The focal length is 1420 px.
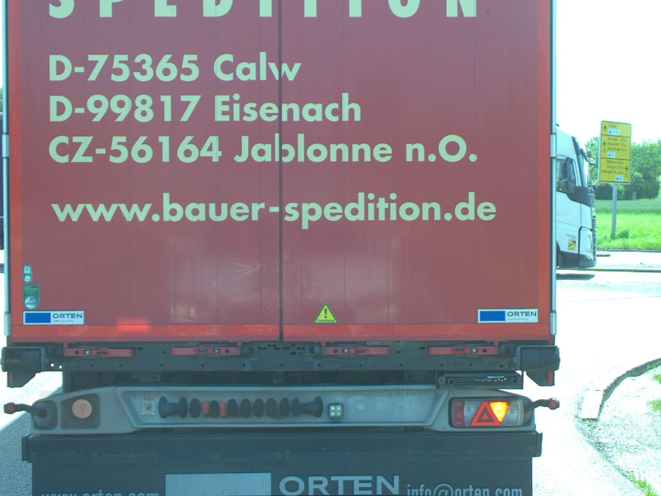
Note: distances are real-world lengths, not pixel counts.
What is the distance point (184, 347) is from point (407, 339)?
1036mm

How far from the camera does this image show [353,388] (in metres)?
8.69

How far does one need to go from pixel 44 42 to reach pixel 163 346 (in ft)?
4.87

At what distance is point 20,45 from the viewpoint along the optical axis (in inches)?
253

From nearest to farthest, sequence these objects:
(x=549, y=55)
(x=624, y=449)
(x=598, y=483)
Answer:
(x=549, y=55), (x=598, y=483), (x=624, y=449)

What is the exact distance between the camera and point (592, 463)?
890 centimetres

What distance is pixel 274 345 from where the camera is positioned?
6.47 m

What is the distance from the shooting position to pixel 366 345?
21.2ft

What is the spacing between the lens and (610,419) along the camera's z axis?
1080cm

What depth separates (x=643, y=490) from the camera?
8.18 meters

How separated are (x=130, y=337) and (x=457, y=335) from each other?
149 centimetres

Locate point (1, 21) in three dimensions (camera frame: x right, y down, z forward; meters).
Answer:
(-1.50, -1.03, 6.46)

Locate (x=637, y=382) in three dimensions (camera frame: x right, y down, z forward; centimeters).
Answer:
(283, 123, 1308)

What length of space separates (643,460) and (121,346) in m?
4.31

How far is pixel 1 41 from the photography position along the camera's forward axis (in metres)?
6.38

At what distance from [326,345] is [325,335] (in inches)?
1.9

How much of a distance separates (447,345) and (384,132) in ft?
3.34

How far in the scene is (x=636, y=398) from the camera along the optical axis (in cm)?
1230

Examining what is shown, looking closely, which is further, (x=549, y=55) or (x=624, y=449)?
(x=624, y=449)

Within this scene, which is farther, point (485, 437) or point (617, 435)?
point (617, 435)

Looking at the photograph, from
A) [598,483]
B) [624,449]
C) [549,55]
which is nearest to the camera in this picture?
[549,55]

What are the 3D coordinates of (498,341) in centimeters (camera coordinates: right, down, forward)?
(77, 43, 652)
